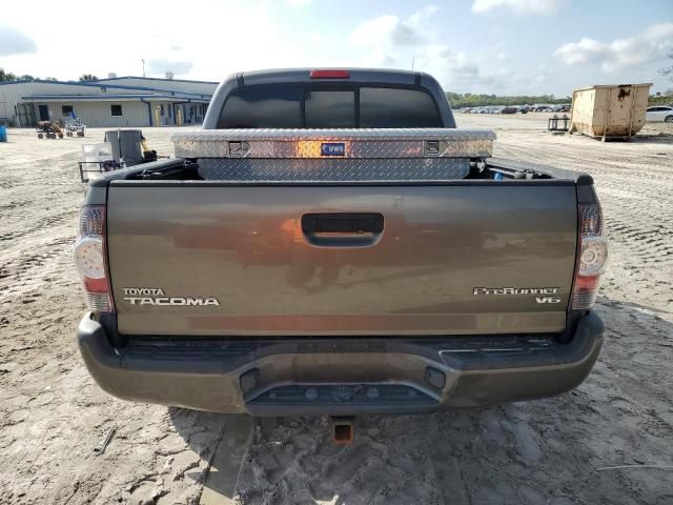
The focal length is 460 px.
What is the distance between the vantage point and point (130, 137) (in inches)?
400

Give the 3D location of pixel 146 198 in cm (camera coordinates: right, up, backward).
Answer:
(-83, 24, -203)

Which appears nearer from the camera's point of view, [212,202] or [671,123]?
[212,202]

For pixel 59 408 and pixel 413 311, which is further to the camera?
pixel 59 408

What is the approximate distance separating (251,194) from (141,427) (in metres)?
1.89

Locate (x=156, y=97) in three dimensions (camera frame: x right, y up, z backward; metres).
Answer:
(-20.43, 17.57, -52.47)

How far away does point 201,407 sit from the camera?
7.25 ft

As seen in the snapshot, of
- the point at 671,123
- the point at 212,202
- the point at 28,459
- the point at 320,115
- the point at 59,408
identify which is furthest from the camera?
the point at 671,123

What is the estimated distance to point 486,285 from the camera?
211 cm

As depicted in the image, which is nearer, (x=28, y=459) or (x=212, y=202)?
(x=212, y=202)

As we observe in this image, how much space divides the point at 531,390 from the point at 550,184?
3.19 ft

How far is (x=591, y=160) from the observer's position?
57.0 ft

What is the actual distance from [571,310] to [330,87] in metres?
2.68

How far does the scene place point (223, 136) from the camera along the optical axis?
2.82 m

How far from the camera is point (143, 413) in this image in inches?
123

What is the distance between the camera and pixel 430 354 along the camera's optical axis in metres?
2.16

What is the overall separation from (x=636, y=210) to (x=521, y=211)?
8.73 meters

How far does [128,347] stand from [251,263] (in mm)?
744

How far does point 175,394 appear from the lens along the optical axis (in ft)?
7.09

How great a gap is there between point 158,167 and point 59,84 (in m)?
62.8

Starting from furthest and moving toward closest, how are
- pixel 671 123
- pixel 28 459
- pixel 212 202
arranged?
pixel 671 123
pixel 28 459
pixel 212 202

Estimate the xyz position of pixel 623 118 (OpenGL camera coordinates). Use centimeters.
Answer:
(1442, 675, -2331)

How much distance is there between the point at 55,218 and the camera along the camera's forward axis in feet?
28.6
